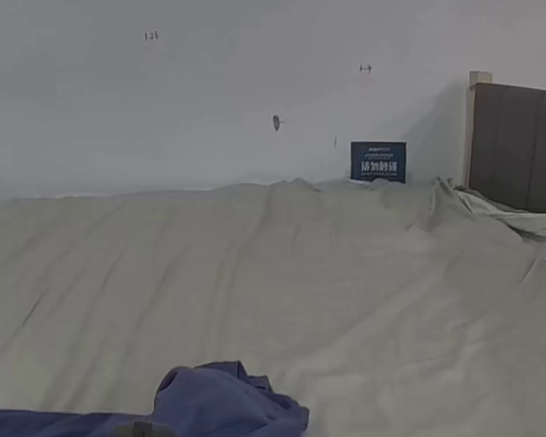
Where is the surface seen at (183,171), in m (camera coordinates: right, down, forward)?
(-0.266, -0.142, 1.175)

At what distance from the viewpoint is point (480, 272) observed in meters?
0.61

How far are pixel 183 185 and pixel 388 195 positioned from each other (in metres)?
0.60

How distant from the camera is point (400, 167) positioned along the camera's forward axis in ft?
3.99

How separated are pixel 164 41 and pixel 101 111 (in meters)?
0.28

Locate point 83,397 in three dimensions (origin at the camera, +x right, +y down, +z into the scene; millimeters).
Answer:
(-189, 189, 352)

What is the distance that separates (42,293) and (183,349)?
0.912ft

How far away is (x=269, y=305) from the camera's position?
0.54 meters

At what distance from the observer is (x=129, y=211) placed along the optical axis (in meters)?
0.91

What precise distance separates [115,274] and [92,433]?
0.34m

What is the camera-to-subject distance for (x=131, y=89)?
1.09m

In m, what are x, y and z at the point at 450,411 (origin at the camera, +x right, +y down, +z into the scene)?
(0.196, 0.186, 0.363)

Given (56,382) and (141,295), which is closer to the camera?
(56,382)

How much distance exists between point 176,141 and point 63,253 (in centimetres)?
56.6

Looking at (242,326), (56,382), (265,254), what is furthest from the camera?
(265,254)

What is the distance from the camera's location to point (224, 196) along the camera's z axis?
39.93 inches

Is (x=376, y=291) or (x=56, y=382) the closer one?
(x=56, y=382)

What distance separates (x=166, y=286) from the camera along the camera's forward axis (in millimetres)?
577

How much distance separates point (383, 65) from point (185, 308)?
940 millimetres

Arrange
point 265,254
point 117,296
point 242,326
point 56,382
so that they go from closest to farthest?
point 56,382 → point 242,326 → point 117,296 → point 265,254

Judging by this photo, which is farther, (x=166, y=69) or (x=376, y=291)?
(x=166, y=69)

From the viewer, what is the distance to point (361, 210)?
904 millimetres

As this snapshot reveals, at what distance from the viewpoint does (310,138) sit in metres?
1.17
